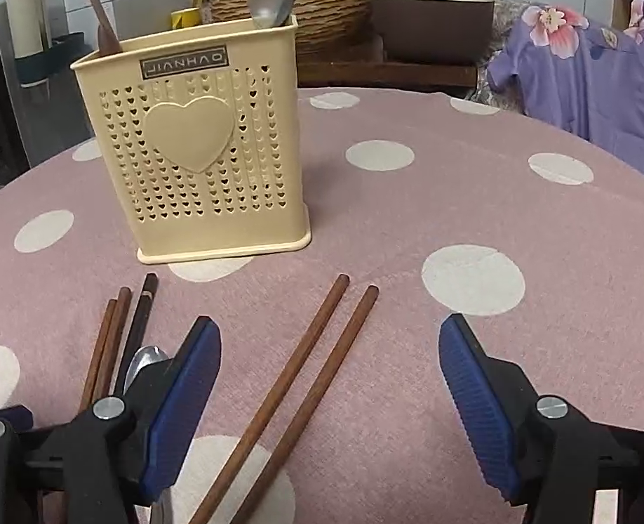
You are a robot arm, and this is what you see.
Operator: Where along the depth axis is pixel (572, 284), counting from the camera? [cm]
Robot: approximately 25.7 cm
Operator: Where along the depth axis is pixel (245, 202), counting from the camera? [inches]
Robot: approximately 11.2 in
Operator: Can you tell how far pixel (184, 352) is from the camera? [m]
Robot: approximately 0.099 m
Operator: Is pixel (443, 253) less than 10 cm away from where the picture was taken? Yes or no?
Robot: no
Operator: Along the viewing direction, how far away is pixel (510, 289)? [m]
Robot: approximately 0.261 m
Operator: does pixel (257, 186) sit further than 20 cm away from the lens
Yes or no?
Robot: yes
